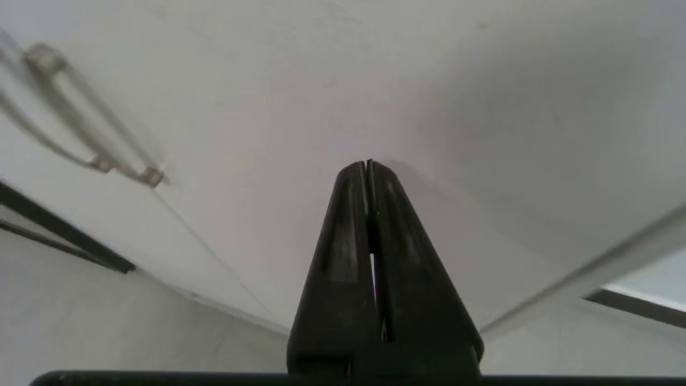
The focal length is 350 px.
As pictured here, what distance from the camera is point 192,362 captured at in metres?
0.86

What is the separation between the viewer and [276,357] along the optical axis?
85.1cm

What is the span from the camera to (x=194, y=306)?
3.066 ft
